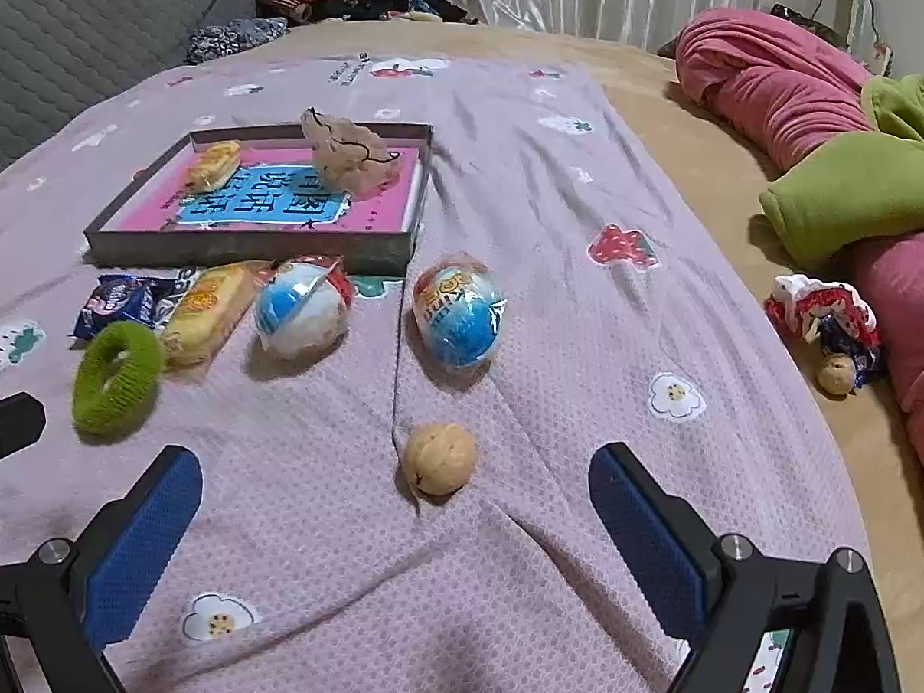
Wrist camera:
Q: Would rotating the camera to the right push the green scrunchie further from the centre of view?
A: yes
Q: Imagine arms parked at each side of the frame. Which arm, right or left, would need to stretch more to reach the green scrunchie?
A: right
